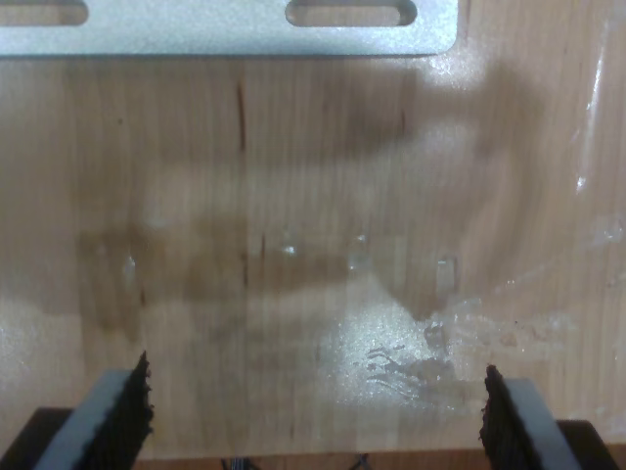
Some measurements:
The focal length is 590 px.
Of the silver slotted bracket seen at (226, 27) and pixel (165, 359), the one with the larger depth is pixel (165, 359).
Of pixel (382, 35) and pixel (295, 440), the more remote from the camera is pixel (295, 440).
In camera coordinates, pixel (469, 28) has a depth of 14.6 cm.
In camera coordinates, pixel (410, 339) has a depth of 16.9 cm.
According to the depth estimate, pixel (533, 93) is 15.2 cm from the camera.
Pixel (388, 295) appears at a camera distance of 16.5 cm.
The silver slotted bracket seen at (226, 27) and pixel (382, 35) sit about 3.6 cm from each other.
